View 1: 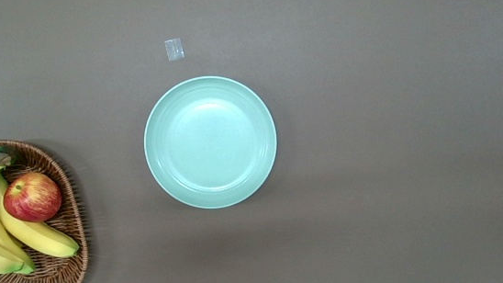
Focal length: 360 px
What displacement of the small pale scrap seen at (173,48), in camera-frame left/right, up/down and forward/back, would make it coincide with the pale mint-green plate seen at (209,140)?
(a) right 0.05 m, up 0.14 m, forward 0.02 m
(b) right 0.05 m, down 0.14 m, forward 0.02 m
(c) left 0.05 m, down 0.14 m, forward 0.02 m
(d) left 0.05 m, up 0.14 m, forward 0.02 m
(b) right 0.05 m, down 0.14 m, forward 0.02 m

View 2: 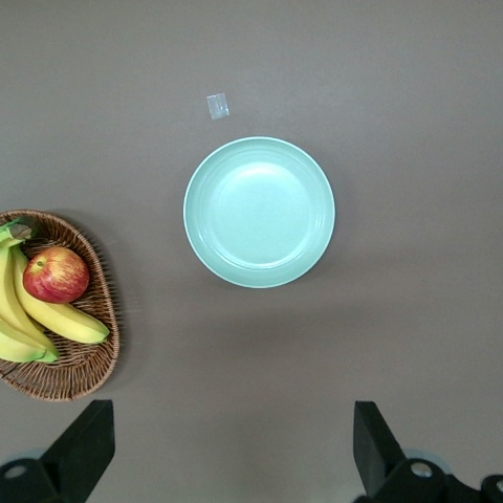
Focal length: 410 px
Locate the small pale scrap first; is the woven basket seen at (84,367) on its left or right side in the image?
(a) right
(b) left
(b) left

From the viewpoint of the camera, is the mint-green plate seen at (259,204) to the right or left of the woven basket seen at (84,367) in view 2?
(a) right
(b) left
(a) right

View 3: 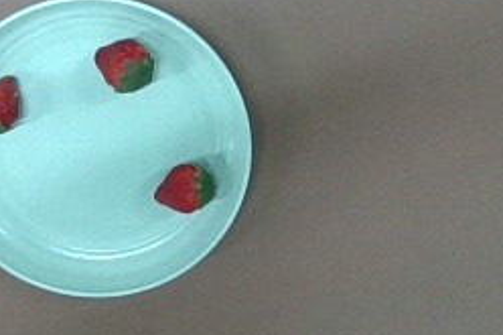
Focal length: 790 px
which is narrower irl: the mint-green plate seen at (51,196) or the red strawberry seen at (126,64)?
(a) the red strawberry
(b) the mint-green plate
(a) the red strawberry

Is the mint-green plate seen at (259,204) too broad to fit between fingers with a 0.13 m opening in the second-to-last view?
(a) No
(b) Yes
(b) Yes

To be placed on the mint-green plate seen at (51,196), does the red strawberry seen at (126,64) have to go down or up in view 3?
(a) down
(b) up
(a) down

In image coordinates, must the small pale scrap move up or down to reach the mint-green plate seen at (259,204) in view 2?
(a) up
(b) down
(b) down

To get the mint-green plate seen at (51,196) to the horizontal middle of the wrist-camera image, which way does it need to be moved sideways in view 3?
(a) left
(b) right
(b) right

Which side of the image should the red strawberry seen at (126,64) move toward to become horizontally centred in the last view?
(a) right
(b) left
(a) right

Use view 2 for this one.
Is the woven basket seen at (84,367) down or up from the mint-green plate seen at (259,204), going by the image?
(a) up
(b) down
(b) down

